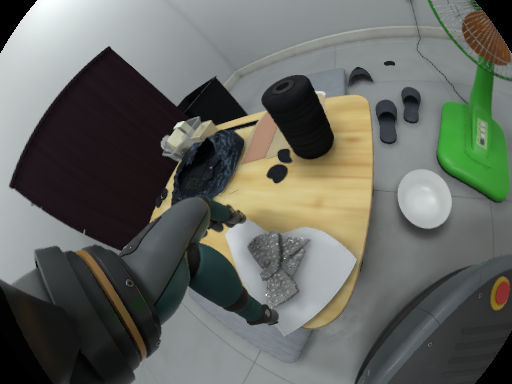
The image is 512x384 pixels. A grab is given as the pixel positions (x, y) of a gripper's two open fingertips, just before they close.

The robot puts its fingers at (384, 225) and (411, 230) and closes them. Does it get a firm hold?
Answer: No

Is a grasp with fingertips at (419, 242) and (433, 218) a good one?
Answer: No

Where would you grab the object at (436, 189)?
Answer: [[390, 191], [417, 196]]

